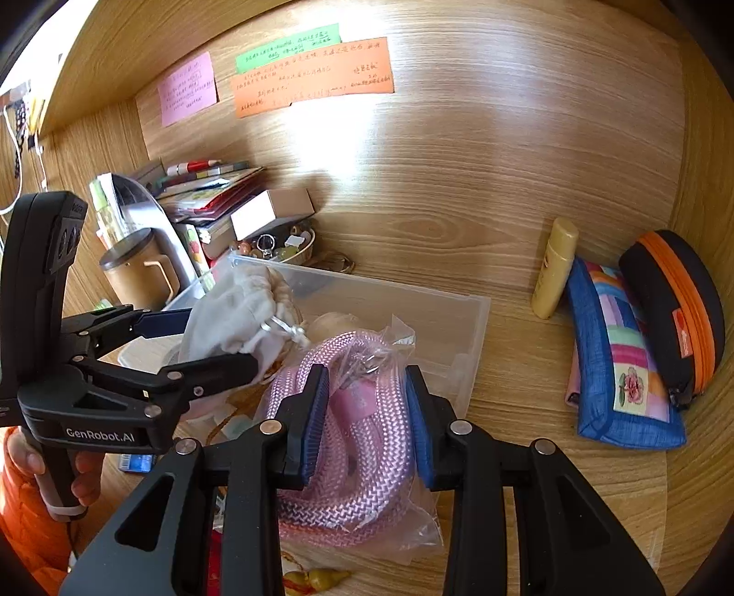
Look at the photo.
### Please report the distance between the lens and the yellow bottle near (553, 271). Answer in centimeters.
22.1

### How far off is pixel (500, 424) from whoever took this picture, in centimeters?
18.4

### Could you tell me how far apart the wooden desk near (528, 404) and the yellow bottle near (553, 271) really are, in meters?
0.124

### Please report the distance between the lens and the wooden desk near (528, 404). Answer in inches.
7.6

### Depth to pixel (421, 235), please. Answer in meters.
0.309

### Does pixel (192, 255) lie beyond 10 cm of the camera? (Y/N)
Y

